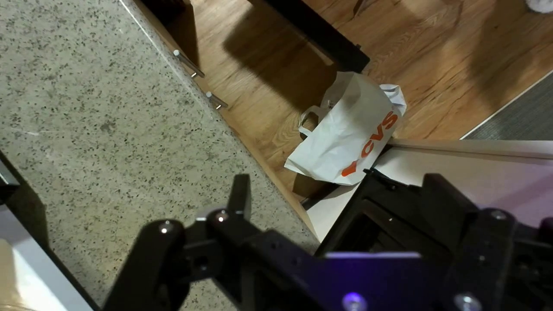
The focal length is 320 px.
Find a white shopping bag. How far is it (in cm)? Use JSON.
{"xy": [360, 112], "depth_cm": 91.9}
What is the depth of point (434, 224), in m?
0.147
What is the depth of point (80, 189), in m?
0.389
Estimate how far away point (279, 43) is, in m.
1.185
